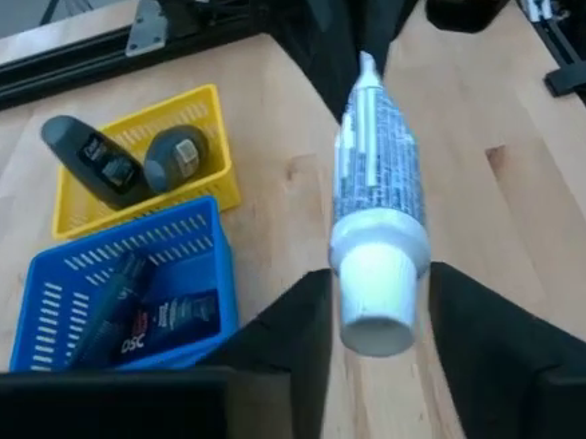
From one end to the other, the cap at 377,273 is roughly 2.4 cm.
